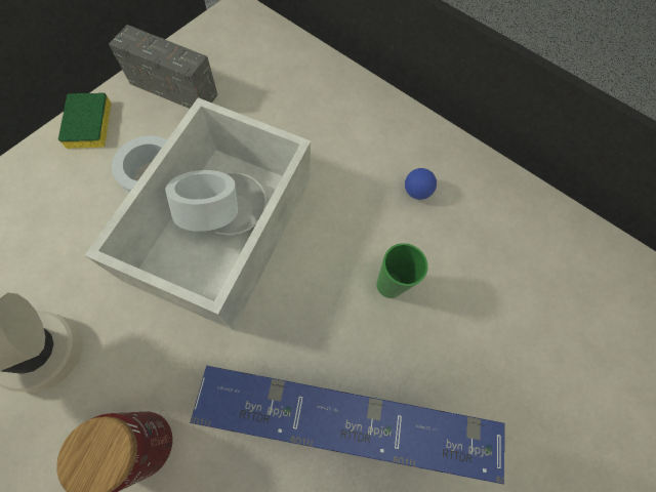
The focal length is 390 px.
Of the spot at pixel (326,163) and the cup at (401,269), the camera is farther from the spot at pixel (326,163).
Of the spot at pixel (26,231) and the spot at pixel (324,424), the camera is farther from the spot at pixel (26,231).
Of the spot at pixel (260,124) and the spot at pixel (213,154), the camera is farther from the spot at pixel (213,154).
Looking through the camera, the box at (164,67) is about 27 in away.
